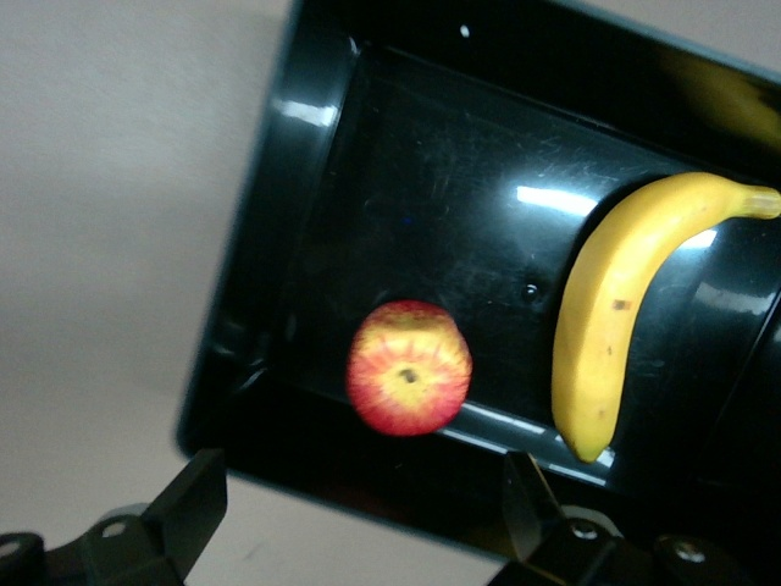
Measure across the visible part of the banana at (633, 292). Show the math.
True size ≈ 15.9 cm
Edges: (551, 403), (720, 177)
Size in pixels = √((720 − 551)² + (403 − 177)²) = 282 px
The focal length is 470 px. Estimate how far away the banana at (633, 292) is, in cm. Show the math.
Depth = focal length × true size ÷ size in pixels = 470 × 15.9 ÷ 282 = 26.5 cm
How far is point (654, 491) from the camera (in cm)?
32.2
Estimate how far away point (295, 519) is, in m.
0.34
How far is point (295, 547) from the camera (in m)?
0.34
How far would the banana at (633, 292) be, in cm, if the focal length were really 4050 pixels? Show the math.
Depth = focal length × true size ÷ size in pixels = 4050 × 15.9 ÷ 282 = 228.4 cm
